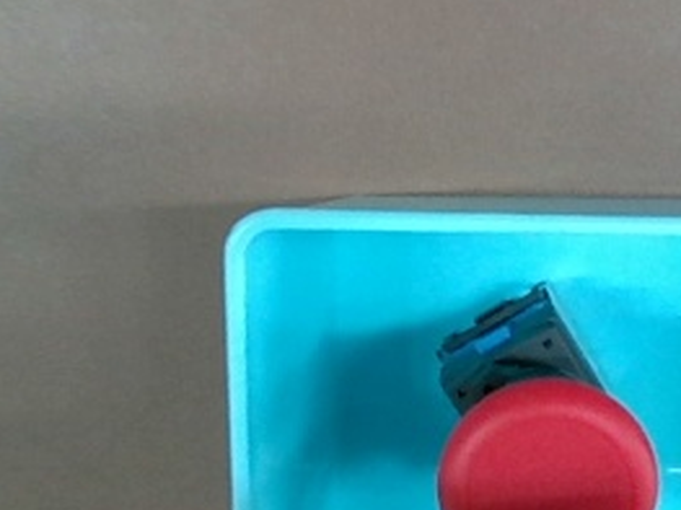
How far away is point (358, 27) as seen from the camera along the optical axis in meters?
0.238

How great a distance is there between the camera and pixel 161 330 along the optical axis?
0.843ft

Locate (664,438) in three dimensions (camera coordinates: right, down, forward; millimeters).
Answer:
(81, 46, 247)

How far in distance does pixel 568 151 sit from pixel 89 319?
0.125 meters

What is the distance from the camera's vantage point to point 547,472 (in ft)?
0.552

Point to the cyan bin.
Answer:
(635, 252)

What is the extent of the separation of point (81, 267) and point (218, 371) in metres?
0.042

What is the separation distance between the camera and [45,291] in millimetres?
259

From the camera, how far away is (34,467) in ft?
0.878

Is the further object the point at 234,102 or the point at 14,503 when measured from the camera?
the point at 14,503

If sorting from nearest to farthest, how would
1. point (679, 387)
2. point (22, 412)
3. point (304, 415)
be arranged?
point (304, 415), point (679, 387), point (22, 412)

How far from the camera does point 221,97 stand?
0.245 m

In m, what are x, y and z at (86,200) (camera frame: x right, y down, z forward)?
(-0.061, -0.014, 0.253)

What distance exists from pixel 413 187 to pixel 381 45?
3.5cm

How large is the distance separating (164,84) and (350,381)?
86 millimetres

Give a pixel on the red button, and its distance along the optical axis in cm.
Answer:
(550, 480), 16.9 cm

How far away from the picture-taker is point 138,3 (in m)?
0.243

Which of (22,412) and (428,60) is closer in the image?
(428,60)

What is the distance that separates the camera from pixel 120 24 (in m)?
0.244
